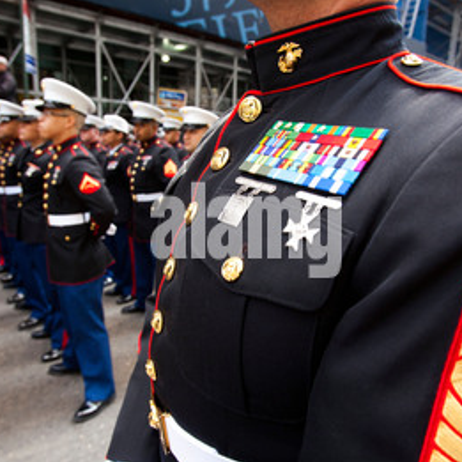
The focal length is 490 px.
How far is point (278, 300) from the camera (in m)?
0.800
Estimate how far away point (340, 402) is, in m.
0.734
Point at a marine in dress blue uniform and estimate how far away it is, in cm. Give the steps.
Pixel: (78, 241)
Opposite edges: (61, 82), (92, 415)
Size in the image = √((92 - 61)² + (415 - 82)²) = 334 px
Real size ≈ 183.3 cm
Depth = focal length · real size / size in the image = 490 · 183.3 / 334 = 268.9 cm
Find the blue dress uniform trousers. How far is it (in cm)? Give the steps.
Pixel: (87, 337)
Opposite edges: (78, 285), (98, 400)
Size in the image = √((98 - 78)² + (400 - 285)²) = 117 px
Real size ≈ 63.1 cm
Depth = focal length · real size / size in the image = 490 · 63.1 / 117 = 264.3 cm
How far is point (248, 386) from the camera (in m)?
0.846
